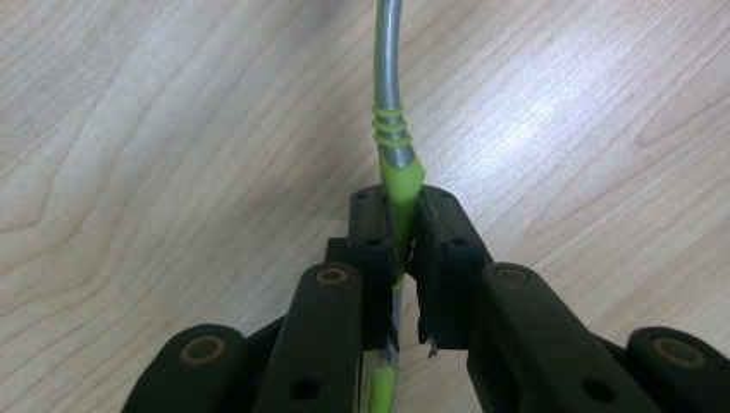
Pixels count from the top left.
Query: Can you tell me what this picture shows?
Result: A black robotic gripper is holding a slim green and silver-grey object, which looks like a utensil, above a light wood-grain surface.
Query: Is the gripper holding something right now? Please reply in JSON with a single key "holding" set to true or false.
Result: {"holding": true}
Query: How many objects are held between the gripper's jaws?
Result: There is one object between the jaws.
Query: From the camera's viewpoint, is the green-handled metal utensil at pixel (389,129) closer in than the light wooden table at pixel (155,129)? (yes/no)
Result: yes
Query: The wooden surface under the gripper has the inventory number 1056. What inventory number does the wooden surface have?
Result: Inventory number 1056.
